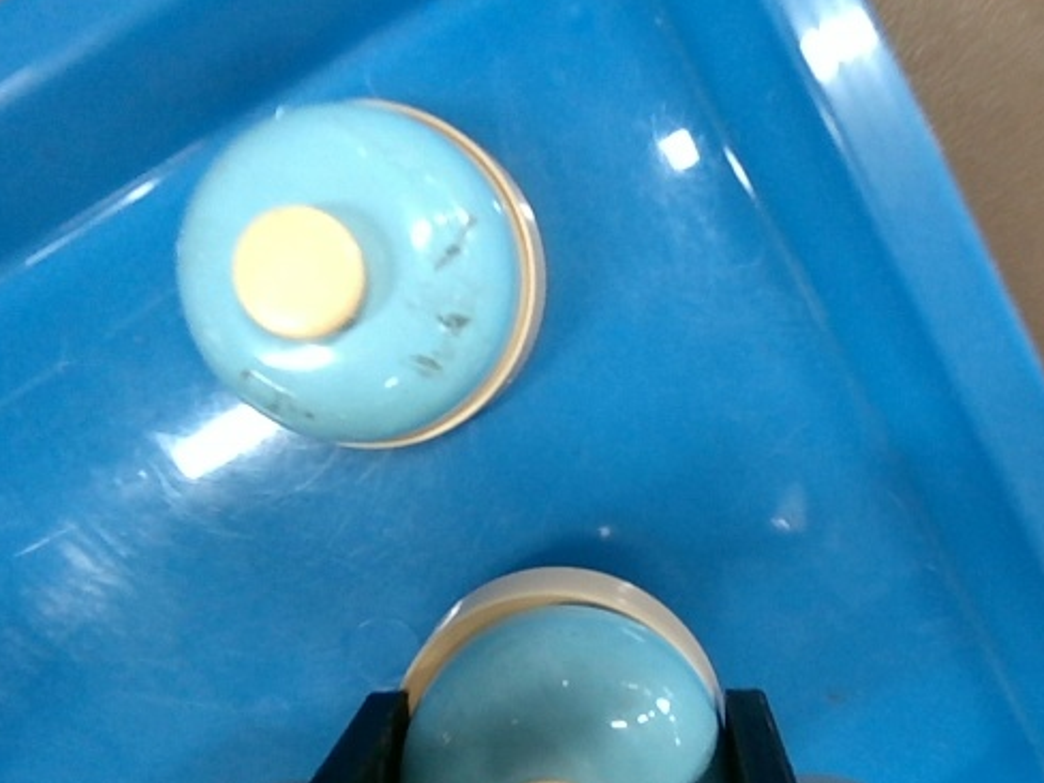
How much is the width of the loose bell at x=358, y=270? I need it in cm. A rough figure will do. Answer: ~6 centimeters
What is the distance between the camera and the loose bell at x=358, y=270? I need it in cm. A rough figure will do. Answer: ~12 centimeters
